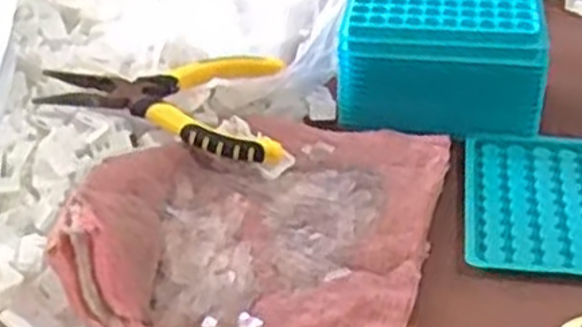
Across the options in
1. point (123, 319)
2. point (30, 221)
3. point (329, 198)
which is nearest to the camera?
point (123, 319)

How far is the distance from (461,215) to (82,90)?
25.1 cm

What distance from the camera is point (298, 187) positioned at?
0.549 m

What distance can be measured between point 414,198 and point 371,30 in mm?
112

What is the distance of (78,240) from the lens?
15.98 inches

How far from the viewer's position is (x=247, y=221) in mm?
520

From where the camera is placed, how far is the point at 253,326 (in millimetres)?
457

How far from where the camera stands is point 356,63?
585 mm

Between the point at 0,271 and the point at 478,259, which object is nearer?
the point at 0,271

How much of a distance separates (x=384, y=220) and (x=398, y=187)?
36mm

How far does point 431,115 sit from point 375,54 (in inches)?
2.30

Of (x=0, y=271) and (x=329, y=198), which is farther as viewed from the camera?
(x=329, y=198)

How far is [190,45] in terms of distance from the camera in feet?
2.081

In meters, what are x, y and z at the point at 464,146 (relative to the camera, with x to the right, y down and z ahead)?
(0.112, -0.011, 0.594)

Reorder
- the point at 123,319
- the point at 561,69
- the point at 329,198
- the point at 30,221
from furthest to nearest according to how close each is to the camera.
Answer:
the point at 561,69 > the point at 329,198 > the point at 30,221 > the point at 123,319

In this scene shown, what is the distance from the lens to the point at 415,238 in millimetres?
503

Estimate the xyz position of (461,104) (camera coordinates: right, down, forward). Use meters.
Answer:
(0.109, -0.038, 0.587)

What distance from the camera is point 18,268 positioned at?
0.430 metres

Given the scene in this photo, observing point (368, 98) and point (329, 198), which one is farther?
point (368, 98)

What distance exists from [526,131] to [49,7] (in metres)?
0.367

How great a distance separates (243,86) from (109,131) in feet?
0.301

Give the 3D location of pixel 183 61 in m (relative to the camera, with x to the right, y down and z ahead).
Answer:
(-0.074, -0.070, 0.633)

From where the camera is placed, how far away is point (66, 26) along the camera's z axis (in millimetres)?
699
